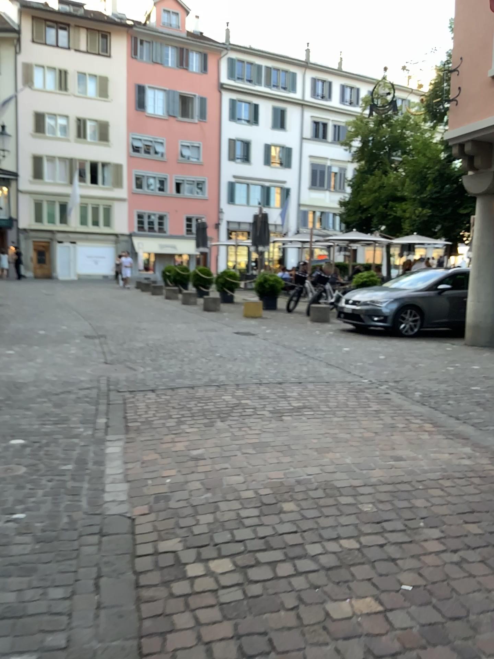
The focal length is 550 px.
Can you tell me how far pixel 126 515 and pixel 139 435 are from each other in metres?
1.33

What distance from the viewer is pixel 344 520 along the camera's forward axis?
275cm

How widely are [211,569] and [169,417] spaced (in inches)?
93.6

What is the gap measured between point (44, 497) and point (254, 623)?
1.58 meters

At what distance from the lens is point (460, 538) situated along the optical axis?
8.40ft

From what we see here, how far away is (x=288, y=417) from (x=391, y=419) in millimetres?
846

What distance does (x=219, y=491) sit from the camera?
3098mm

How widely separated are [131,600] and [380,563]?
1.04 m

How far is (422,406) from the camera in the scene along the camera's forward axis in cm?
497

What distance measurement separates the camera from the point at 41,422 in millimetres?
4461

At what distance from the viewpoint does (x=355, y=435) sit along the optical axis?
13.5 ft

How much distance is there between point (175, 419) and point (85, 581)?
7.60 ft

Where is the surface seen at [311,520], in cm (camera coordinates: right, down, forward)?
(33, 98, 275)

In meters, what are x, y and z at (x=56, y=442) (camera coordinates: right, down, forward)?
(-1.36, 0.86, 3.96)

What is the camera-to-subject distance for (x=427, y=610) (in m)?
2.04

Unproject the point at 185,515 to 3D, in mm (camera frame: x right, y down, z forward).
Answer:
(-311, 986, 2832)

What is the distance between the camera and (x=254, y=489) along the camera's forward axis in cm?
312

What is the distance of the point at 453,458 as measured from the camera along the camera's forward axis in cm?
364
